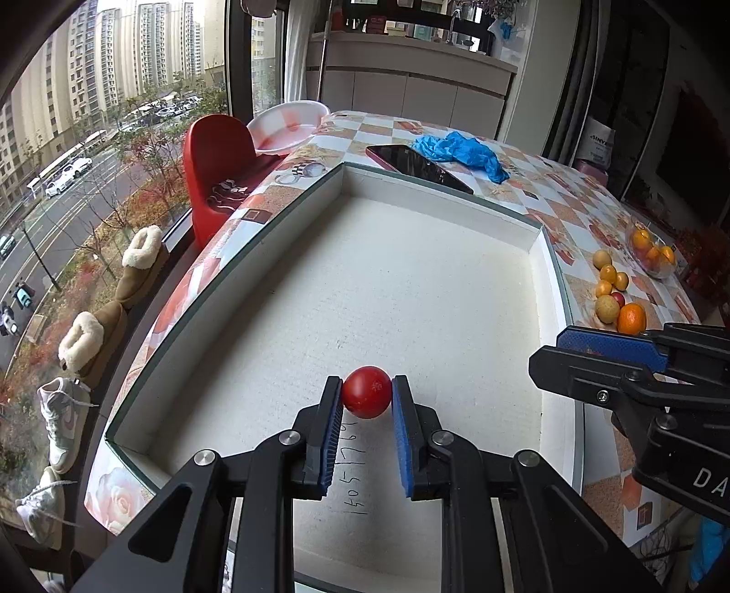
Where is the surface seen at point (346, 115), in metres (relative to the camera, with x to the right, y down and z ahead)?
(-0.049, -0.430, 0.507)

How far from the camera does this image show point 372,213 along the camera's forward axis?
0.25 meters

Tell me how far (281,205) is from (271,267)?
0.297 ft

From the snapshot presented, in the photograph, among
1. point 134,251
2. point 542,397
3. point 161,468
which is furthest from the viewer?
point 134,251

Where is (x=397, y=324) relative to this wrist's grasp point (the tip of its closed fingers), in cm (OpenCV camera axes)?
(1.8, -2.7, 4.2)

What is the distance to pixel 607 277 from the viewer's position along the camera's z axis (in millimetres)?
233

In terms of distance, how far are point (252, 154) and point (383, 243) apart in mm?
900

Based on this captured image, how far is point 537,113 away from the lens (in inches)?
41.50

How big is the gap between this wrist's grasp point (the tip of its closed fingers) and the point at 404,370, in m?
0.03

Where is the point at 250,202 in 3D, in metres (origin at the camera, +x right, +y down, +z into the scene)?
(-0.115, -0.107, 0.245)

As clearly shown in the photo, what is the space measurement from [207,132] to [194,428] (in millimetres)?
887

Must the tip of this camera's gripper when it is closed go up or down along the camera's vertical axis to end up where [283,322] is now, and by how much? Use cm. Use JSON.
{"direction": "up", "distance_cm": 2.8}

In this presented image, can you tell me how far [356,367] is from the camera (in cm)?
15.1

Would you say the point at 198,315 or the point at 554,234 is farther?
the point at 554,234

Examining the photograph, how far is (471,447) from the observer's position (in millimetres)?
74

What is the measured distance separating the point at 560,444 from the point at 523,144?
171.6 centimetres

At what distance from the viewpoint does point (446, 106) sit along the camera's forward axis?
1241 millimetres

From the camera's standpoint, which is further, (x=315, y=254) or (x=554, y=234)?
(x=554, y=234)

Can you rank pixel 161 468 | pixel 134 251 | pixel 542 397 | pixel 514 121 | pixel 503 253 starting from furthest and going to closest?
1. pixel 514 121
2. pixel 134 251
3. pixel 503 253
4. pixel 542 397
5. pixel 161 468

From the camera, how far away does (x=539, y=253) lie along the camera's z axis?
0.729 feet

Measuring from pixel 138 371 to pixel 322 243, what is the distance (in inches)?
6.50

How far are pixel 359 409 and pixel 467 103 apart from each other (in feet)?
5.67

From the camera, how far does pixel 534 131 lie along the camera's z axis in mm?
1143

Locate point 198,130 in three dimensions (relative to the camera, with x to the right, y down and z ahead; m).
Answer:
(-0.504, -0.537, 0.591)

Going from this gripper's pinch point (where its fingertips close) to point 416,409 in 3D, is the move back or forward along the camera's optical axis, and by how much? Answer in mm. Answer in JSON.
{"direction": "back", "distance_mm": 33}

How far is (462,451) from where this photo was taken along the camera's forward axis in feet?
0.24

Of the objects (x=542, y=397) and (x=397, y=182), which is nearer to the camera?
(x=542, y=397)
